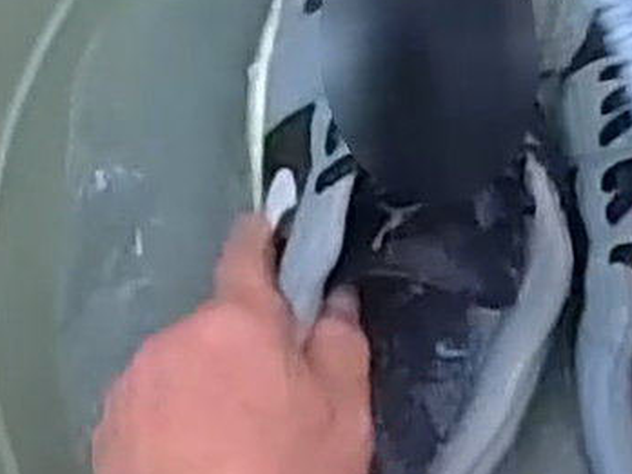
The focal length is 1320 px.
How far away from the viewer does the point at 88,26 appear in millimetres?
502

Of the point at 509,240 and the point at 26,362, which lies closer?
the point at 509,240

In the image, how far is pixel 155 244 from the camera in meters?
0.503

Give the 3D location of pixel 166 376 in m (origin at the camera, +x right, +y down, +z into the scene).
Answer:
(-0.042, 0.040, 0.383)

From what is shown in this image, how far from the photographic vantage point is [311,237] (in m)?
0.409

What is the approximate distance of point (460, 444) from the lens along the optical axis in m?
0.419

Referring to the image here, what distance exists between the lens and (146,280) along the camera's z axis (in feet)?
1.633

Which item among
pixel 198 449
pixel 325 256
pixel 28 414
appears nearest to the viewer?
pixel 198 449

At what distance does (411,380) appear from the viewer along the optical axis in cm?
45.9

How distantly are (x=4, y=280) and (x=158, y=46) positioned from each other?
109 millimetres

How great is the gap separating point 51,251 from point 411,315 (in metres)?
0.132

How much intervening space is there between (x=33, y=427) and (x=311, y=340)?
11.6 centimetres

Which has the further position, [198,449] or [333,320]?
[333,320]

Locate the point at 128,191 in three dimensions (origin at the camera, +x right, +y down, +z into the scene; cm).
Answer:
(-7.0, -1.7, 50.4)

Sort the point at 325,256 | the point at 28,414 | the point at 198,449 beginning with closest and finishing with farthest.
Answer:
the point at 198,449 → the point at 325,256 → the point at 28,414

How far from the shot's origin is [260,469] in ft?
1.181

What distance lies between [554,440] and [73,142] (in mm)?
207

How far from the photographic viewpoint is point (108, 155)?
1.655 ft

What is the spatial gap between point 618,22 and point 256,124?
160 millimetres

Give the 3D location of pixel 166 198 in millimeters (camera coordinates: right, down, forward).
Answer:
(-56, -15, 508)

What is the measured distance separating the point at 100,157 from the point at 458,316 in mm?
148

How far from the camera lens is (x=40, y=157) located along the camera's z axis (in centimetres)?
48.4

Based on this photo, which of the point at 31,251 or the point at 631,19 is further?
the point at 31,251
